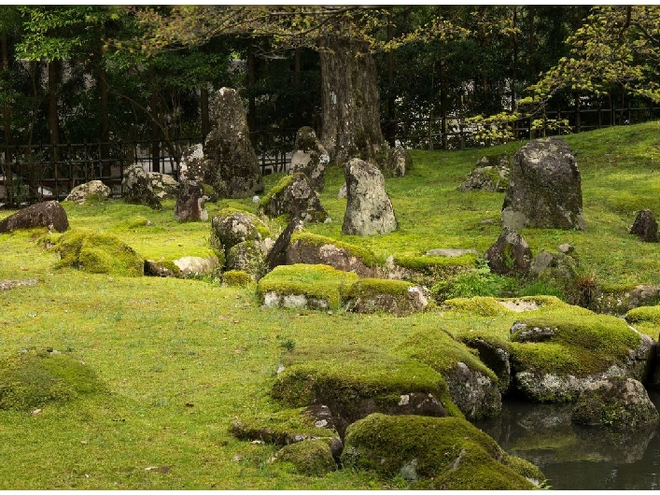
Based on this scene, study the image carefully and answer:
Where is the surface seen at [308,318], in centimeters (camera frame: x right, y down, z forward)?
(-34, 113, 1612)

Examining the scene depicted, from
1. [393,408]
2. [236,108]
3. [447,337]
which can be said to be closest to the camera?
[393,408]

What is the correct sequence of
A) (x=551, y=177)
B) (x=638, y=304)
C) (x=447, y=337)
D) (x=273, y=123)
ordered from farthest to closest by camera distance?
(x=273, y=123) > (x=551, y=177) > (x=638, y=304) > (x=447, y=337)

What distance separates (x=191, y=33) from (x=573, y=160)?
12.8m

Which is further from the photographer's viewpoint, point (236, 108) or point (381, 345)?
point (236, 108)

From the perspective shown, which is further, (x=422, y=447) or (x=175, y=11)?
(x=175, y=11)

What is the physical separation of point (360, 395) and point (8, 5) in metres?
28.8

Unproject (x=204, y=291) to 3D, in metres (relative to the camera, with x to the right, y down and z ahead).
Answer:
(-2.28, 0.81, 18.34)

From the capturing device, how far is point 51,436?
997cm

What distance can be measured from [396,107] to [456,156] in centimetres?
507

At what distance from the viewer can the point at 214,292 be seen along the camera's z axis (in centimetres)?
1831

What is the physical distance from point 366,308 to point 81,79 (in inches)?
1022

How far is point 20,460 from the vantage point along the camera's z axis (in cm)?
926

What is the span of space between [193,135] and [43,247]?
1941cm

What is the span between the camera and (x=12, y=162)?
3418cm

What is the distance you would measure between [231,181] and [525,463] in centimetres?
2106

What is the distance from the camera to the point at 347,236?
74.7 feet

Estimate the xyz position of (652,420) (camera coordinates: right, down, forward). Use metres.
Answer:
(3.94, 2.12, 12.35)

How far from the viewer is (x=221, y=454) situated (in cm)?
964

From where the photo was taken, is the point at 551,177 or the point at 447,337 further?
the point at 551,177

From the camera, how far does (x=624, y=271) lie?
19.1 metres

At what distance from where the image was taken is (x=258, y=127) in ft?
132

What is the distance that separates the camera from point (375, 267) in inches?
771
